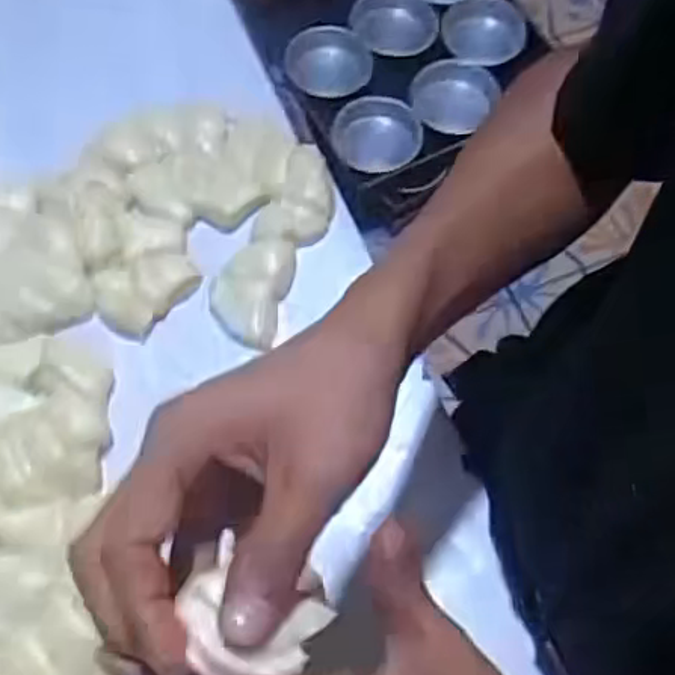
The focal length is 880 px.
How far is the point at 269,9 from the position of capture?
163.0 cm

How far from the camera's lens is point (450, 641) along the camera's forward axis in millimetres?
323

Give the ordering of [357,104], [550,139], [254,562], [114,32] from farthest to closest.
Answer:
[357,104]
[114,32]
[550,139]
[254,562]

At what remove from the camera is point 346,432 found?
289 mm

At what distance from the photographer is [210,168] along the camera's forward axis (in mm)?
631

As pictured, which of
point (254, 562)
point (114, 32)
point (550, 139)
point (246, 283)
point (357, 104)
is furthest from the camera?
point (357, 104)

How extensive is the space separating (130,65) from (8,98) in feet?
0.38

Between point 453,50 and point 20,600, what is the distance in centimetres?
140.0

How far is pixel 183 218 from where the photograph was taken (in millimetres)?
626

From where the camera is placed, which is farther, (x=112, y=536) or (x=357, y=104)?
(x=357, y=104)

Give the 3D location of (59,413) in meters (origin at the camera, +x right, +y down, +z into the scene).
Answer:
(-0.174, 0.047, 0.568)

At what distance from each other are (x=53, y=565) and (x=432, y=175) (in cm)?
119.0

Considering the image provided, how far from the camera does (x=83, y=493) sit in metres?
0.55

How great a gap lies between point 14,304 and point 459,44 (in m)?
1.32

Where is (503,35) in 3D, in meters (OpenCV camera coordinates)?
(0.342, -0.622, 1.755)

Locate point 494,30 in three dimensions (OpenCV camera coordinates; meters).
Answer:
(0.319, -0.623, 1.732)

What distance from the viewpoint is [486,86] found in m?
1.59

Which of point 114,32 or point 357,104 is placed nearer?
point 114,32

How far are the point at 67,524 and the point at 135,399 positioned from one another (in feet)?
0.28

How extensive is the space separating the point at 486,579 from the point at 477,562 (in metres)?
0.01

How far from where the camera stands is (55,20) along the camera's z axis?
0.76 metres

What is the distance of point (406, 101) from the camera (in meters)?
1.58

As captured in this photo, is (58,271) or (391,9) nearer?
(58,271)
